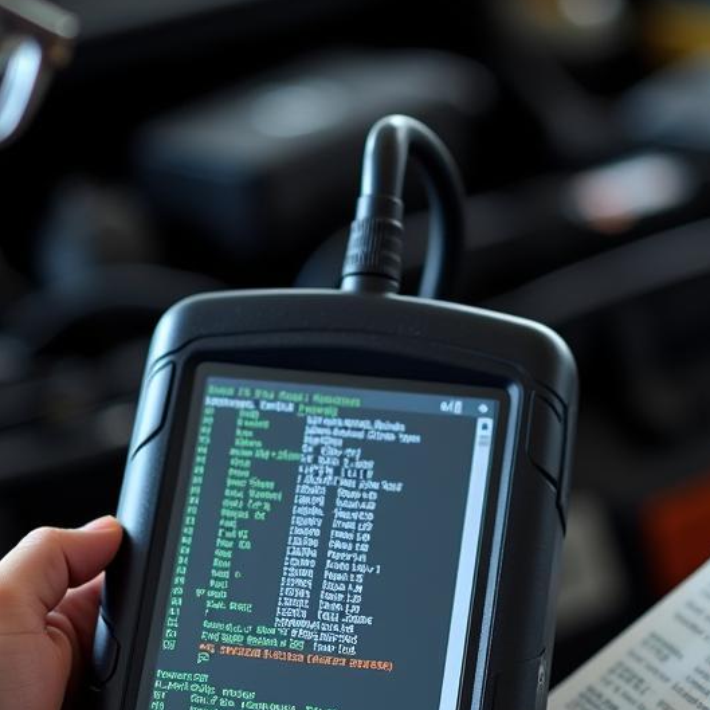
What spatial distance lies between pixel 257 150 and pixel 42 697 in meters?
0.87

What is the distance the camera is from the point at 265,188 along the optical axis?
5.30 ft

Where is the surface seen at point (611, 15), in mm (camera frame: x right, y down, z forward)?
(275, -363, 2082)

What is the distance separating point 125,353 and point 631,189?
517 millimetres

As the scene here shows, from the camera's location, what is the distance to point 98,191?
5.53 feet

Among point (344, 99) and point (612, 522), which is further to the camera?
point (344, 99)

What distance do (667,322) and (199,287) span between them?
14.2 inches

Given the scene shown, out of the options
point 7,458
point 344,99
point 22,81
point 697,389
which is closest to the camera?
point 22,81

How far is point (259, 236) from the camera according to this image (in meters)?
1.63

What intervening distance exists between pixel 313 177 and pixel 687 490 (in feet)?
1.48

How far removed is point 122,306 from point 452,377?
1.98ft

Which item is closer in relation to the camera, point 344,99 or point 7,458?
point 7,458

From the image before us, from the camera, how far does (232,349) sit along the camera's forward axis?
87 cm

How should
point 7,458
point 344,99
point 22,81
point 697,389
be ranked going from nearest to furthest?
point 22,81
point 7,458
point 697,389
point 344,99

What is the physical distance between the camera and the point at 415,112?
68.3 inches

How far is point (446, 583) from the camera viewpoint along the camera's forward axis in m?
0.83

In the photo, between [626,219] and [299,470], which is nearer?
[299,470]

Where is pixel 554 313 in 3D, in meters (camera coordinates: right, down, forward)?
(0.15, -0.03, 1.40)

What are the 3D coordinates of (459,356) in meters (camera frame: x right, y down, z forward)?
(0.05, 0.00, 0.85)

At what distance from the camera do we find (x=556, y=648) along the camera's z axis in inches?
51.2

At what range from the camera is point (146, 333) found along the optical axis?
143 centimetres

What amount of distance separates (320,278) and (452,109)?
16.9 inches

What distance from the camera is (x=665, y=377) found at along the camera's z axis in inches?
57.6
